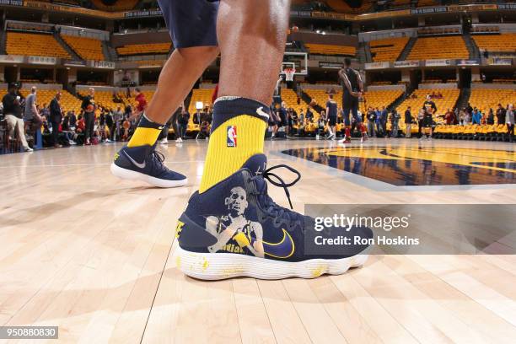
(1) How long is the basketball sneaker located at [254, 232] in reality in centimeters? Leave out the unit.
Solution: 31.4
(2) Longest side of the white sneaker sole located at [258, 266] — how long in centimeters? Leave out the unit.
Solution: 30.1
